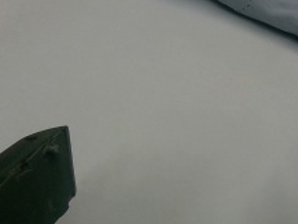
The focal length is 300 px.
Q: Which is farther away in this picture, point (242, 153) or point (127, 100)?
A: point (127, 100)
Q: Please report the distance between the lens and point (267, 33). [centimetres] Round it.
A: 25
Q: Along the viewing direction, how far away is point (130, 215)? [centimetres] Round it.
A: 15
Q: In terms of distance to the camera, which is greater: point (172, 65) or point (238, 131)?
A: point (172, 65)
